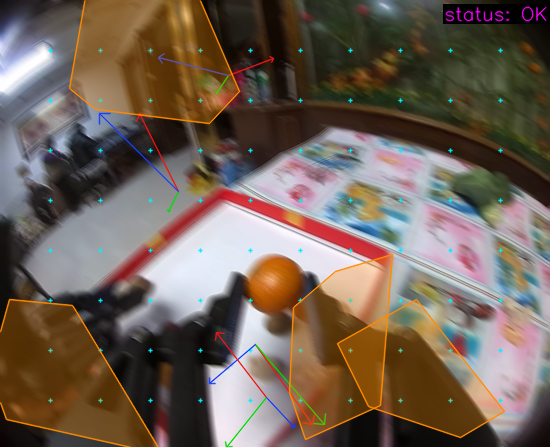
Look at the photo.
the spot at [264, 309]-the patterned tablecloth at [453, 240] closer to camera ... The spot at [264, 309].
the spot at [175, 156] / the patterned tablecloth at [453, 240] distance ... 376.1 centimeters.
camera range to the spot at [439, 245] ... 22.0 centimeters.
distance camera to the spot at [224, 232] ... 28.9 centimeters.
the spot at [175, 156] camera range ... 321.2 centimeters.
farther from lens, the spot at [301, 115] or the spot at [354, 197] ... The spot at [301, 115].
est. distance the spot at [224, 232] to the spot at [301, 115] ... 129.5 centimeters.
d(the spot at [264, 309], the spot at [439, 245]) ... 25.6 centimeters.
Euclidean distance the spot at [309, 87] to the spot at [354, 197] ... 124.5 centimeters.
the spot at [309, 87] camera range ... 118.7 centimeters.
